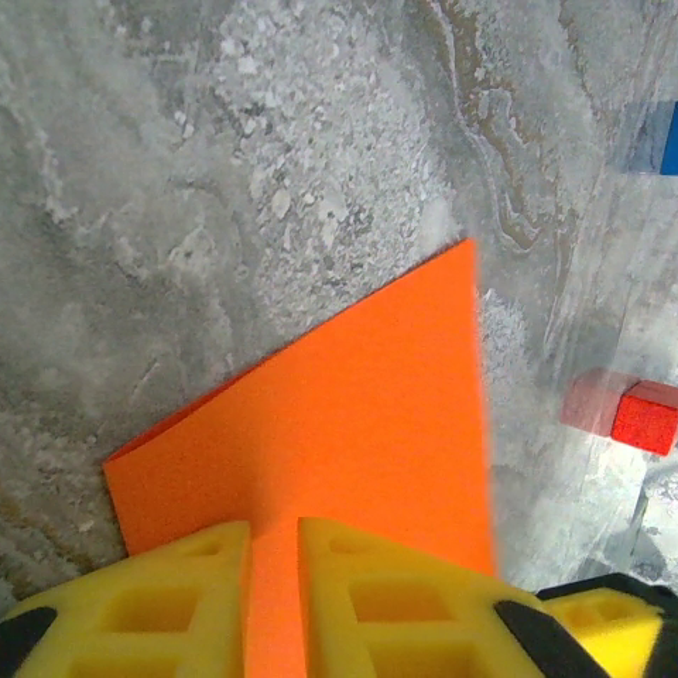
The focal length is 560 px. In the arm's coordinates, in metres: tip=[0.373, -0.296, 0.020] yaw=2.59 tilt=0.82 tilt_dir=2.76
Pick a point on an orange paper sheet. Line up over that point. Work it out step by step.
Orange paper sheet: pixel (369, 424)
Where the gripper would land: (254, 538)
Gap right in the picture ~ 0.033 m
Gap up in the picture ~ 0.010 m
Picture right, in the arm's axes = (cos(yaw), sin(yaw)) = (cos(2.59), sin(2.59)) = (-0.852, 0.524)
Picture up, in the arm's axes = (-sin(yaw), cos(yaw)) = (-0.524, -0.852)
Move = gap right * picture right + gap up * picture up = 0.033 * (-0.852, 0.524) + 0.010 * (-0.524, -0.852) = (-0.033, 0.009) m
New position = tip + move = (0.373, -0.296) + (-0.033, 0.009) = (0.340, -0.287) m
Length of the move = sqrt((-0.033)**2 + 0.009**2) = 0.034 m
Already lined up (within 0.02 m)? 0.034 >= 0.02, so no
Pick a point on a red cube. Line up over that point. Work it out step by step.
Red cube: pixel (651, 417)
Where the gripper would land: (254, 538)
Gap right in the picture ~ 0.308 m
Gap up in the picture ~ -0.082 m (as if seen from straight overhead; perspective puts the point's pixel above the landing spot)
Picture right, in the arm's axes = (cos(yaw), sin(yaw)) = (cos(2.59), sin(2.59)) = (-0.852, 0.524)
Picture up, in the arm's axes = (-sin(yaw), cos(yaw)) = (-0.524, -0.852)
Move = gap right * picture right + gap up * picture up = 0.308 * (-0.852, 0.524) + (-0.082) * (-0.524, -0.852) = (-0.219, 0.231) m
New position = tip + move = (0.373, -0.296) + (-0.219, 0.231) = (0.154, -0.065) m
Length of the move = sqrt((-0.219)**2 + 0.231**2) = 0.318 m
Already lined up (within 0.02 m)? 0.318 >= 0.02, so no
